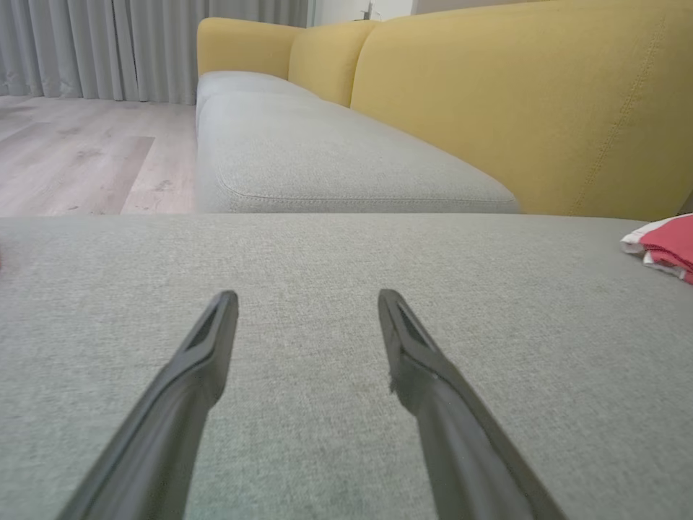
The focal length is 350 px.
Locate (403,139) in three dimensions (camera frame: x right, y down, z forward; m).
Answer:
(0.134, -0.285, 0.867)

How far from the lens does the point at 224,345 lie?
8.3 centimetres

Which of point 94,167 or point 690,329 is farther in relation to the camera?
point 94,167

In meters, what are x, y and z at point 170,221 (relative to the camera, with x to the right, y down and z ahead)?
(-0.152, -0.034, 0.292)

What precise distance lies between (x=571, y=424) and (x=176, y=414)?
17.0cm

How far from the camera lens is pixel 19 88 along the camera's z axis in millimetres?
2641

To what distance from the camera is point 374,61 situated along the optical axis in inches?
52.72

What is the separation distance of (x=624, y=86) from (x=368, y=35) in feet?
3.683

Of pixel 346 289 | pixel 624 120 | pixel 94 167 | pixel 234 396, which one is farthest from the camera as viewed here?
pixel 94 167

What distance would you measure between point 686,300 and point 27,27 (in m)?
4.032

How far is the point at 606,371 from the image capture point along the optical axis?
19.5cm

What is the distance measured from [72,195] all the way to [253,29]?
1817 millimetres

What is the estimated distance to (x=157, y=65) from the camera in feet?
9.719

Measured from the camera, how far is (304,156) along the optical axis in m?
0.590

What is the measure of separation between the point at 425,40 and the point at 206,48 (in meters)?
1.924

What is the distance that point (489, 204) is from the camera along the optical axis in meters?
0.639

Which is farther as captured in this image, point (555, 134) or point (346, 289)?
point (555, 134)

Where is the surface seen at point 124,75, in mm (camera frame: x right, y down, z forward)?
(-1931, -1621, 2902)

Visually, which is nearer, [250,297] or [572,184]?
[250,297]

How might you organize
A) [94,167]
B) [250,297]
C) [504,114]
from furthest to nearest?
[94,167], [504,114], [250,297]

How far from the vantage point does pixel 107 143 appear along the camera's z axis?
1761 millimetres

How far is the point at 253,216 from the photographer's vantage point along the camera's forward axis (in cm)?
32.9

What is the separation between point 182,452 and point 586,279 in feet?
1.021
